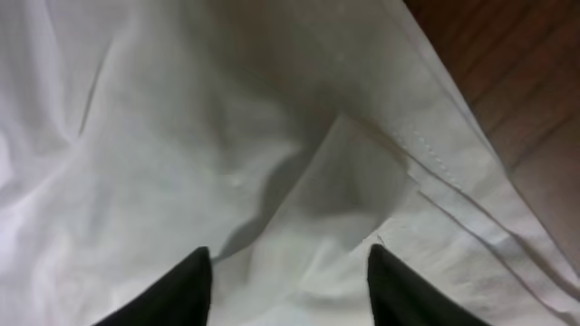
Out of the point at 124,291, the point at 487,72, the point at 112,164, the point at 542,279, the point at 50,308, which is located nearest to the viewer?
the point at 487,72

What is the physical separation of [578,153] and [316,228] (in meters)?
0.087

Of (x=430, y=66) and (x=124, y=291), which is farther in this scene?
(x=124, y=291)

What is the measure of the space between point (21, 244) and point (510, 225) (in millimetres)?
252

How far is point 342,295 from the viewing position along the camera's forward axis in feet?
0.424

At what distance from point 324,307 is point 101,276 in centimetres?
13.1

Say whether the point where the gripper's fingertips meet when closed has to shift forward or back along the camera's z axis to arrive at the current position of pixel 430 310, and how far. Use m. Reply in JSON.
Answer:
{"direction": "back", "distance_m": 0.037}

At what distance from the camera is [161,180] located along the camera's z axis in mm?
129

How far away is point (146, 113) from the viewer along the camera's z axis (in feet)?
0.383

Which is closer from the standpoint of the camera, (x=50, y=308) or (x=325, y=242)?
(x=325, y=242)

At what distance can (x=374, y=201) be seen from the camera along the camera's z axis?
109 mm

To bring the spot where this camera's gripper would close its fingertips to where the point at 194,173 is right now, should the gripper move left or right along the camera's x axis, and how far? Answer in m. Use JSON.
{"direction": "left", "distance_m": 0.038}

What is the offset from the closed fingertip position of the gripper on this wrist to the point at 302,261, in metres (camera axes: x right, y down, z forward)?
(0.007, 0.008, 0.032)

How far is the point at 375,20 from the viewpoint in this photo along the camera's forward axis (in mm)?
86

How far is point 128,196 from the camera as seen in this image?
0.454ft

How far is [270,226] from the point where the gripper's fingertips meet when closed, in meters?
0.030

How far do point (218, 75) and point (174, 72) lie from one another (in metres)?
0.018

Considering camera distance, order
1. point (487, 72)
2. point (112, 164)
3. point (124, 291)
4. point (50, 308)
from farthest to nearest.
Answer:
1. point (50, 308)
2. point (124, 291)
3. point (112, 164)
4. point (487, 72)

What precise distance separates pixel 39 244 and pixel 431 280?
0.213 m

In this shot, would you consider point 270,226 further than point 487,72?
Yes

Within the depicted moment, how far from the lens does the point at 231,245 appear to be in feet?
0.441

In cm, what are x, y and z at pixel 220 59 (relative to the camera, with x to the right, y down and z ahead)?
(-2.3, -3.5, 10.1)

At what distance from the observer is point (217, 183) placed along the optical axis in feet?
0.393

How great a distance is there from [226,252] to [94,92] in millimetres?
88

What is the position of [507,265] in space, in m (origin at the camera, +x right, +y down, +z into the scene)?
(0.081, 0.038, 0.107)

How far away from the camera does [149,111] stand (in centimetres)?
11.6

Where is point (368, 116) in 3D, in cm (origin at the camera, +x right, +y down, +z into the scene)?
(2.7, -1.5, 9.7)
